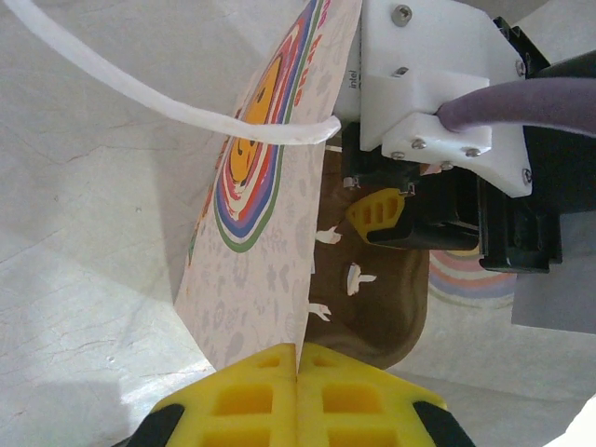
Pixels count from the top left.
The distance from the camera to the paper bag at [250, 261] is 5 in.
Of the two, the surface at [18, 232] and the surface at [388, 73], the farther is the surface at [18, 232].
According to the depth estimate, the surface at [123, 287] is 12 in from the camera.
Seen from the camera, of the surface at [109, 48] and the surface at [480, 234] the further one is the surface at [109, 48].
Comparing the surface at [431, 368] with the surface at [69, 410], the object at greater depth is the surface at [431, 368].
